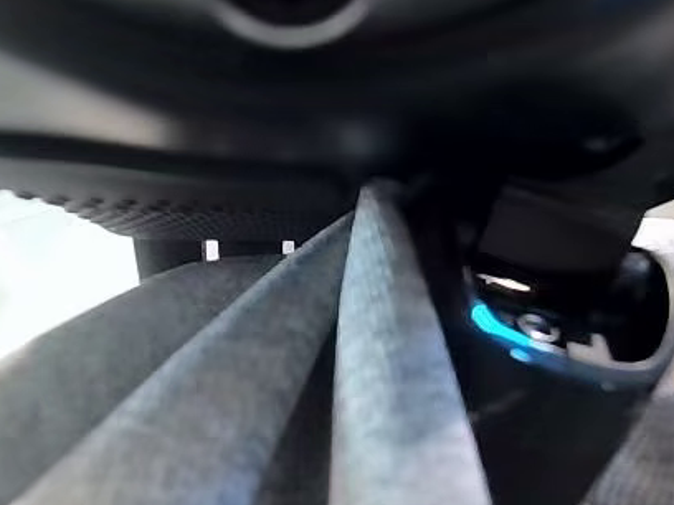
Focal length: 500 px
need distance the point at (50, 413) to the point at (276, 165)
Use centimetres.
Around 4.3 cm.
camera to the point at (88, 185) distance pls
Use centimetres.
Around 7.1 cm.
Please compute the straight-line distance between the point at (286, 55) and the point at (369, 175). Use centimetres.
Around 2.1 cm.
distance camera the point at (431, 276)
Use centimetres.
Around 6.9 cm.
